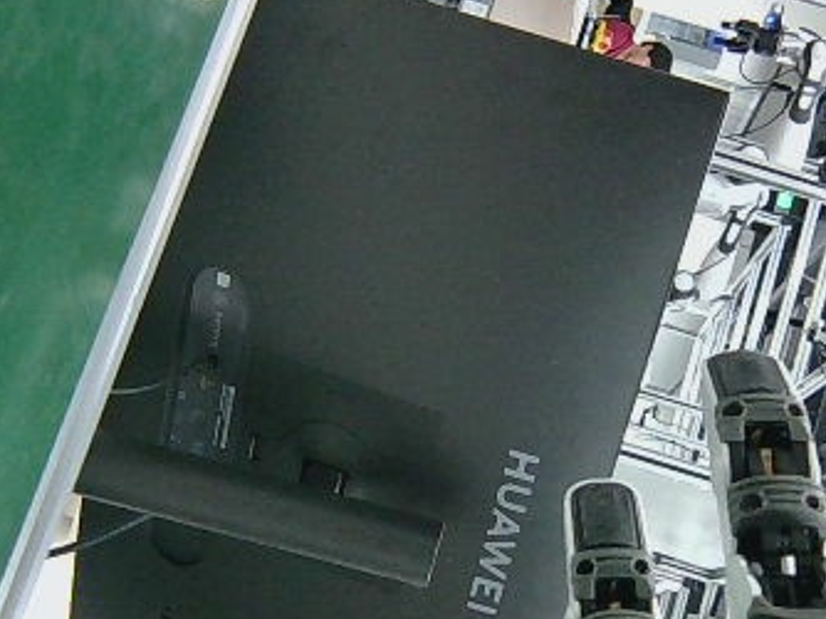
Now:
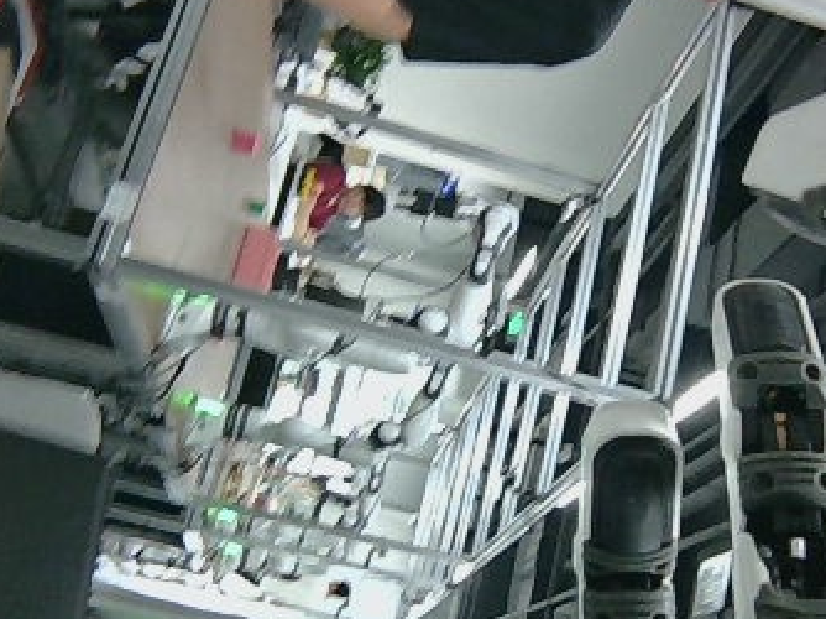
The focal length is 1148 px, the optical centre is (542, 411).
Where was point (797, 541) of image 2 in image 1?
moved
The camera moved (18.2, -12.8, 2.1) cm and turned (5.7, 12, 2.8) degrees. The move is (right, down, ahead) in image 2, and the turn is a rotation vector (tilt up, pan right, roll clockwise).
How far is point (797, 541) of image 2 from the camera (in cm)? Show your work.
Same point in image 1: it moved, so can't triangulate
Depth by eye: about 18.8 cm
